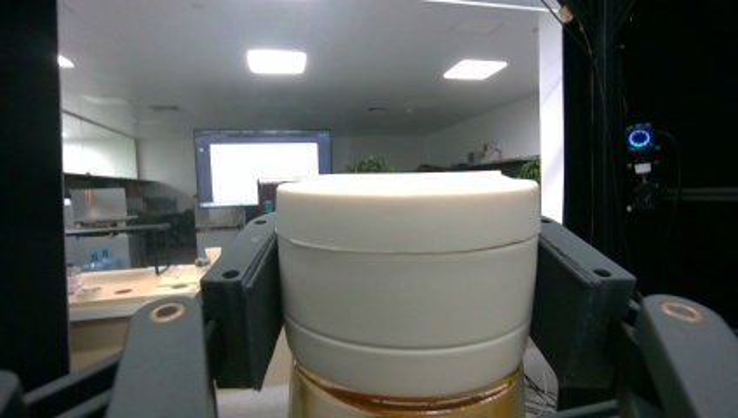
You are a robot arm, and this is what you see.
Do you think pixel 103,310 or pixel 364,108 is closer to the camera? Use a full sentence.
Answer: Comparing pixel 103,310 and pixel 364,108, the smaller distance from the camera belongs to pixel 103,310.
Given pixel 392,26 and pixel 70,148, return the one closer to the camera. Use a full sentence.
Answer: In the comparison between pixel 392,26 and pixel 70,148, the closer to the camera is pixel 392,26.
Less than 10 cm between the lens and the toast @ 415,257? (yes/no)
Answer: The camera can't see the toast from here.
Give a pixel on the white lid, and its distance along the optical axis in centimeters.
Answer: 409,262, 6.2 cm
